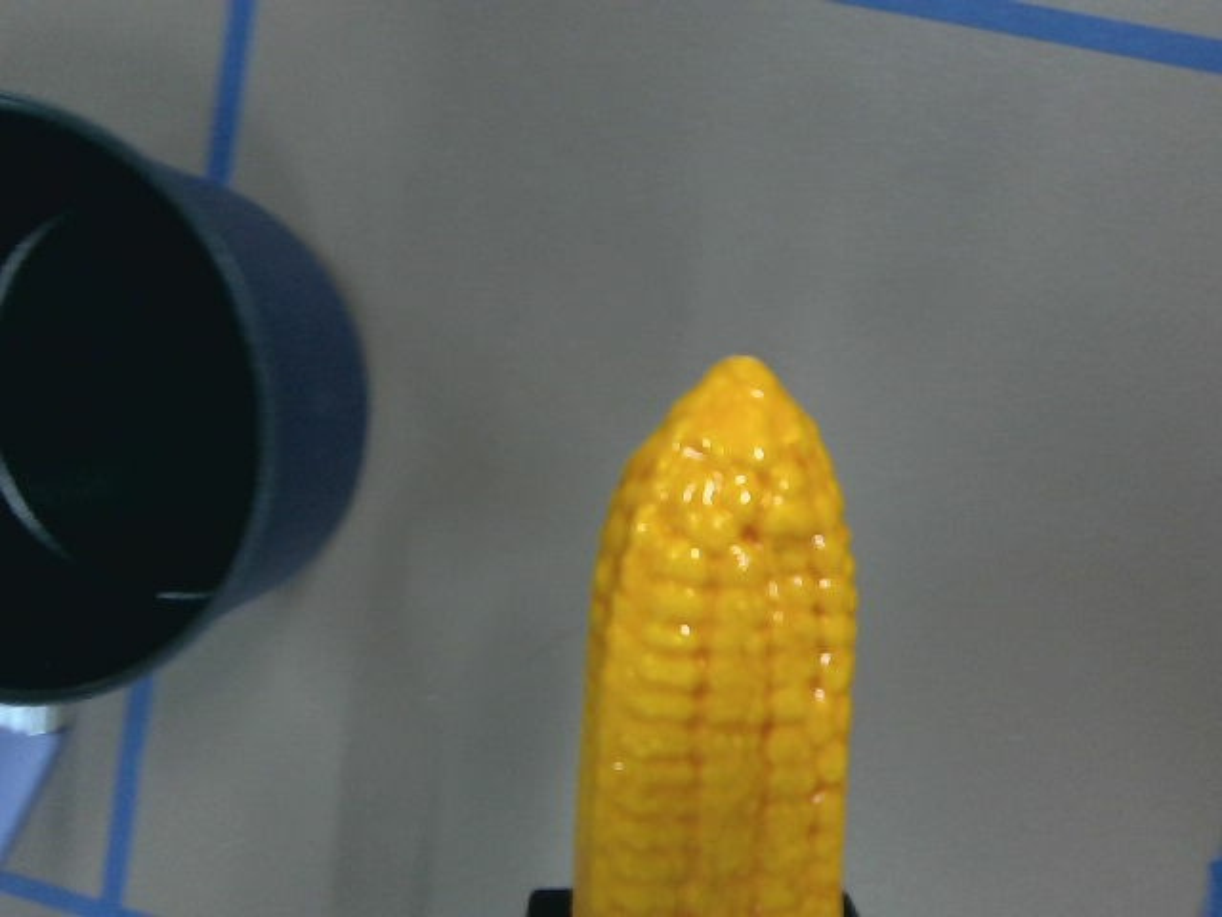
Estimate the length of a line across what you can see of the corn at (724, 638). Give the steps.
True size: about 3.7 cm
Opposite edges: (588, 632), (855, 645)
Size in the image = sqrt((855 - 588)^2 + (645 - 632)^2) = 267 px
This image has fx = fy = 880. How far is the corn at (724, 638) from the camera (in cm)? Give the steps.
Distance = focal length * true size / size in the image = 880 * 3.7 / 267 = 12.2 cm
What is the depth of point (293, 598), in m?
0.339
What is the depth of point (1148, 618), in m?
0.301
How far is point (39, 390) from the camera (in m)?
0.334
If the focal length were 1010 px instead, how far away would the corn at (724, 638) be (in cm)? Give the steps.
Distance = focal length * true size / size in the image = 1010 * 3.7 / 267 = 14.0 cm
